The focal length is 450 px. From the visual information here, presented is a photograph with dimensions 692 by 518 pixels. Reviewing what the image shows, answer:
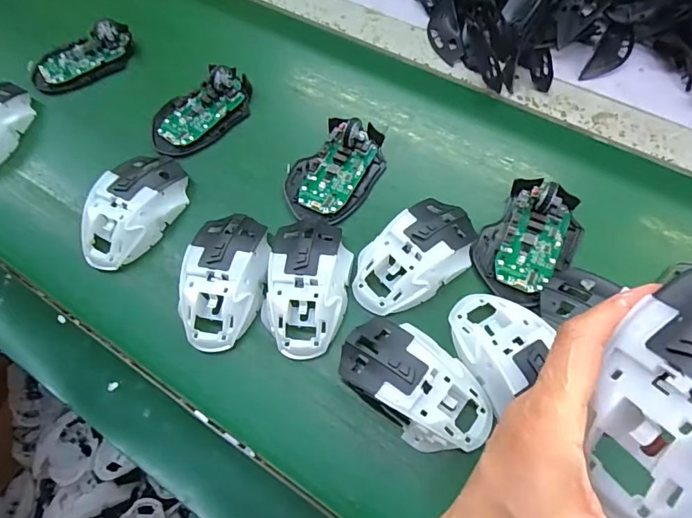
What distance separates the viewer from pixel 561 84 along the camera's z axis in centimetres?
46.5

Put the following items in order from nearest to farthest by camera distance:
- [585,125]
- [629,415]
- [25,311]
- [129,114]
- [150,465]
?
[629,415]
[150,465]
[25,311]
[585,125]
[129,114]

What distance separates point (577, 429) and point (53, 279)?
41.4 cm

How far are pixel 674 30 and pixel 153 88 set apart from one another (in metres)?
0.548

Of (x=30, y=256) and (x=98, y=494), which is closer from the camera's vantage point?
(x=30, y=256)

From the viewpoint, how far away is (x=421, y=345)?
12.78 inches

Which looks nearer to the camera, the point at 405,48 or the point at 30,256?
the point at 30,256

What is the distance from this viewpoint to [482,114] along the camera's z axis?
46.0 centimetres

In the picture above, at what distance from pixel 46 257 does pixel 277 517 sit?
0.977 feet

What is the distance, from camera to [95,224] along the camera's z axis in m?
0.391

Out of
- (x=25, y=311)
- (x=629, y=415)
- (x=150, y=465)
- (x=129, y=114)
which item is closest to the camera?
(x=629, y=415)

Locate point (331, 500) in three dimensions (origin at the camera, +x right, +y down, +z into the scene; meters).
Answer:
(-0.010, 0.170, 0.317)

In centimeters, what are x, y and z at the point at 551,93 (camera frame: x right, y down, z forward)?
(21.0, -17.0, 46.2)

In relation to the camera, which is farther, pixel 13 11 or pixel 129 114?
pixel 13 11

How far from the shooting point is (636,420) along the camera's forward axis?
0.168m

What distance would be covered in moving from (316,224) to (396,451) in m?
0.191

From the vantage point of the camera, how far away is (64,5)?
0.574m

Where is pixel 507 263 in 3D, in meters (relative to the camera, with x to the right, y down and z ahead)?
(0.134, 0.004, 0.373)

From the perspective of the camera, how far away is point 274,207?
0.411 m

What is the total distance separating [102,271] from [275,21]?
34.4 centimetres

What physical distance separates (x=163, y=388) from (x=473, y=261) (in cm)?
26.9

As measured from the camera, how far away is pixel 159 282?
15.98 inches

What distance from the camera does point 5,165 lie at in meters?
0.464
